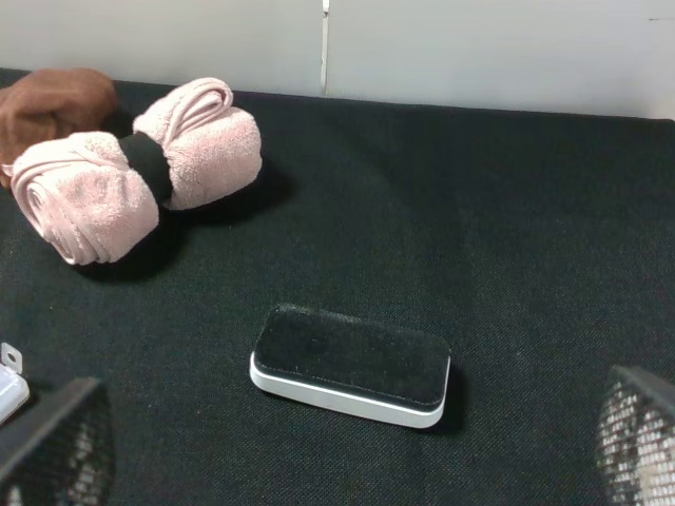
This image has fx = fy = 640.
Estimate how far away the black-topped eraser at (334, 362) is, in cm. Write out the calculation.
Physical span ~ 12.4 cm
Opposite edges: (257, 345), (446, 387)
Span in the image = sqrt((446 - 257)**2 + (387 - 345)**2) = 194 px
Distance from the camera = focal length * physical span / span in the image = 640 * 12.4 / 194 = 40.9 cm
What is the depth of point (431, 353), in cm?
42.1
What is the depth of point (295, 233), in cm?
53.0
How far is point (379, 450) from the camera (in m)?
0.405
